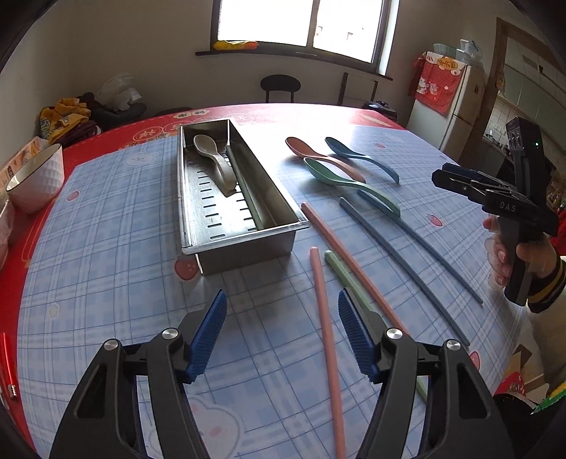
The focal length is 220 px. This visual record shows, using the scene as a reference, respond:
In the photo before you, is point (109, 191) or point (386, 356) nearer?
point (386, 356)

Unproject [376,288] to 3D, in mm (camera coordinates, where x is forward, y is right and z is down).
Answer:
(172, 82, 46)

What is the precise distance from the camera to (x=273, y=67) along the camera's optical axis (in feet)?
3.455

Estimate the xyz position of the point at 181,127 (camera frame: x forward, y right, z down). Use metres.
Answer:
(0.299, -0.163, -0.176)

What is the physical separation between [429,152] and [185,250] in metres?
0.656

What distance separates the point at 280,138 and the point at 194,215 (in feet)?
0.824

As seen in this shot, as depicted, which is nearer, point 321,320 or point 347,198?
point 321,320

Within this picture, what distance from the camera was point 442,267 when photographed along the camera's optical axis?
20.1cm

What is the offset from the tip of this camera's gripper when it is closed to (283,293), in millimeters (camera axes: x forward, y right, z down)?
(37, 2, 12)

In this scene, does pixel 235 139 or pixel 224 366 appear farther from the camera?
pixel 235 139

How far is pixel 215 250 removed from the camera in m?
0.148

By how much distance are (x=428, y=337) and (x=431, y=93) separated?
80.69 inches

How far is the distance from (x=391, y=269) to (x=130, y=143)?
508 mm

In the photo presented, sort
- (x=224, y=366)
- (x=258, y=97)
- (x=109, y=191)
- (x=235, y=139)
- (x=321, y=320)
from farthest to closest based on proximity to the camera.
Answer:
(x=258, y=97) > (x=235, y=139) > (x=109, y=191) > (x=321, y=320) > (x=224, y=366)

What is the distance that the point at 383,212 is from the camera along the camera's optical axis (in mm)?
256

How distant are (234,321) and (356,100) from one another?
1.835 metres

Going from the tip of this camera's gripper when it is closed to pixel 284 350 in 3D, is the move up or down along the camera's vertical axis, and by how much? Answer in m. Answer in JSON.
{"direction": "down", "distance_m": 0.045}

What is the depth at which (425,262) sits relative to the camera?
0.669ft

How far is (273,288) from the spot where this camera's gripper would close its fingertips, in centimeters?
4.1

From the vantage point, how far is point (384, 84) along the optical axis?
4.534 ft

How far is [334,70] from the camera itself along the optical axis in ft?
3.913

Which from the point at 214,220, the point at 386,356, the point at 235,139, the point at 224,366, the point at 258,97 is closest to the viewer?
the point at 386,356

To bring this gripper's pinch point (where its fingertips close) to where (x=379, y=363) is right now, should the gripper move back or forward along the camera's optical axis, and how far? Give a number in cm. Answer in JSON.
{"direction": "back", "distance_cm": 6.9}

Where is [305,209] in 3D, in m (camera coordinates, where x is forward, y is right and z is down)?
(0.237, 0.026, -0.028)

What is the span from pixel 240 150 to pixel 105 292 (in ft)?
0.827

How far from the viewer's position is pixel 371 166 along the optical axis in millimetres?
345

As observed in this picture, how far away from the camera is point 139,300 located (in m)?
0.145
